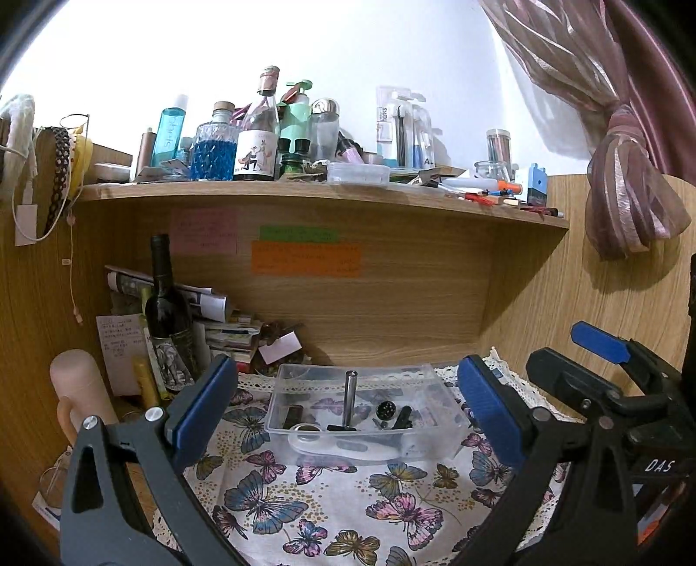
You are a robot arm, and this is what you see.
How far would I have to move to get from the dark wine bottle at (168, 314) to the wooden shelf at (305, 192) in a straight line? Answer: 23.9 cm
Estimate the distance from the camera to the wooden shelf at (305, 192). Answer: 26.2 cm
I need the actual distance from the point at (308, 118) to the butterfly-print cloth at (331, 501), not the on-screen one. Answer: 52.1 cm
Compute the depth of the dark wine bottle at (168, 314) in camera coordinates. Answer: 29.5 cm
